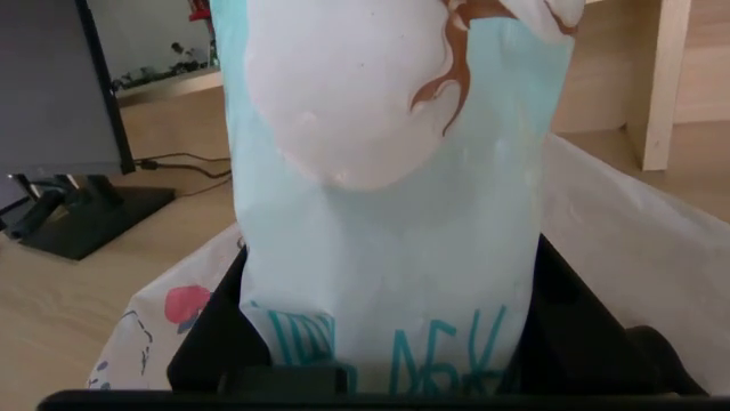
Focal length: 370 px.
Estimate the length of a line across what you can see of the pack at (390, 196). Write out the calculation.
Physical size ≈ 5.8 cm
Endpoints: (234, 196), (540, 196)
Apparent size = 540 - 234 = 306 px
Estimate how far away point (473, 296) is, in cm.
6.9
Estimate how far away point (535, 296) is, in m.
0.077
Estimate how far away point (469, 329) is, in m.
0.070
